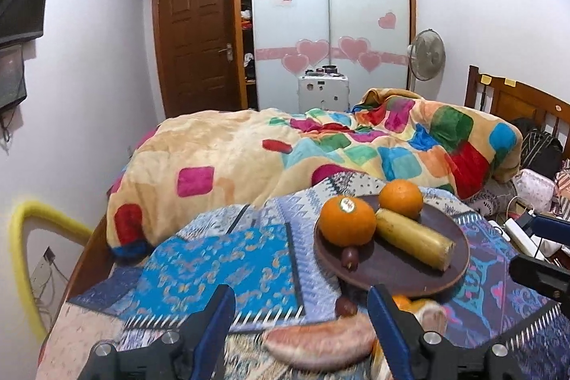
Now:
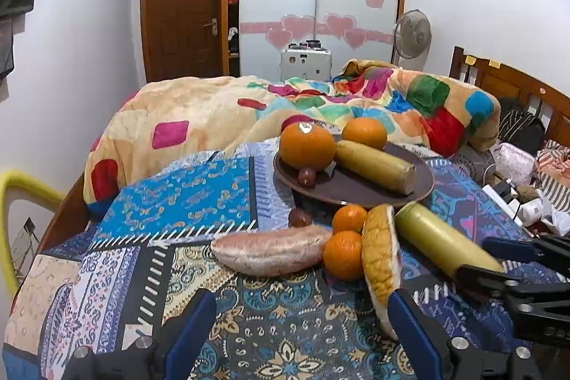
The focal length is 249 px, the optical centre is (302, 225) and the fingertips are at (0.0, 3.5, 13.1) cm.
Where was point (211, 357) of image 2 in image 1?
out of view
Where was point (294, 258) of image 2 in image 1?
[346, 357]
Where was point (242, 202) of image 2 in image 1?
[286, 284]
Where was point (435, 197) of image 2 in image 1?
[468, 265]
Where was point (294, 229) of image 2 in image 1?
[342, 321]
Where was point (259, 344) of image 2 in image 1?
out of view
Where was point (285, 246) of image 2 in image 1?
[337, 347]
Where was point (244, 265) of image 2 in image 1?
[299, 364]
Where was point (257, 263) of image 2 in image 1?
[312, 363]
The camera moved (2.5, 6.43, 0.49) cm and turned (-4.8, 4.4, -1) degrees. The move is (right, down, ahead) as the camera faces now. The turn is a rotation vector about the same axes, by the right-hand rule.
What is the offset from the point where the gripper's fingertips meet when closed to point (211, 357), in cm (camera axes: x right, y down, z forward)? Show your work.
In image 1: out of view, so can't triangulate
Estimated depth ≈ 13.2 cm
Right of the camera ≈ -5.7 cm
Down from the camera ≈ 8.3 cm
Offset = (right, down, depth) - fingertips = (-5.7, 8.3, 13.2) - (0.0, 3.5, 13.1) = (-5.7, 4.8, 0.1) cm
Between the fingers? no
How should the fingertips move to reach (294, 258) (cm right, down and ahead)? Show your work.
In image 1: (346, 357)
Lens distortion: too large to triangulate
Estimated depth ≈ 17.6 cm
Right of the camera = (x - centre x) · depth / focal length = (294 - 302) · 17.6 / 249 = -0.6 cm
Down from the camera = (y - centre y) · depth / focal length = (258 - 225) · 17.6 / 249 = 2.3 cm
Offset = (right, down, depth) - fingertips = (-0.6, 2.3, 17.6) - (0.0, 3.5, 13.1) = (-0.6, -1.2, 4.5) cm
Between the fingers? no
